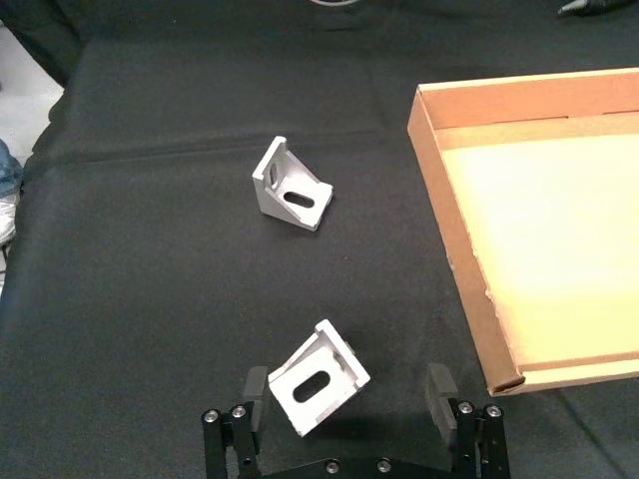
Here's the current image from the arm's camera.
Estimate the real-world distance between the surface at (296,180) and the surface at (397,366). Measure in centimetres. ~13.5 cm
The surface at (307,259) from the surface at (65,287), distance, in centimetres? They're about 15.0 cm apart.
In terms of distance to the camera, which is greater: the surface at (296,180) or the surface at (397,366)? Looks like the surface at (296,180).
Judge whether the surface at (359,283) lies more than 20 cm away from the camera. Yes
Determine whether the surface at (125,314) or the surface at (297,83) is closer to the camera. The surface at (125,314), I think.
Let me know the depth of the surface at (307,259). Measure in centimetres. Roughly 25.1 cm from the viewpoint.
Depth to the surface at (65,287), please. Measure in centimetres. It's 24.1 cm away.
